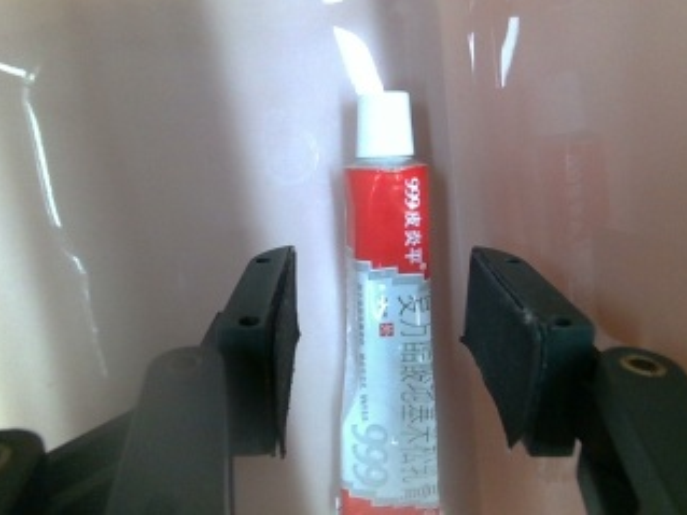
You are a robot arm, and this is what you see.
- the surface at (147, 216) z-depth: 13 centimeters
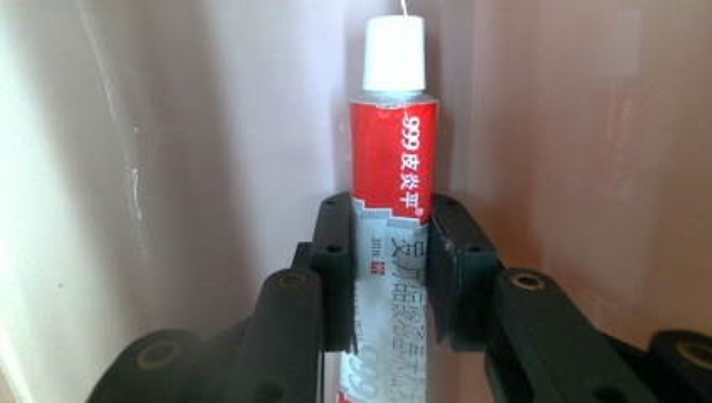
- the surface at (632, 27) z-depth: 11 centimeters
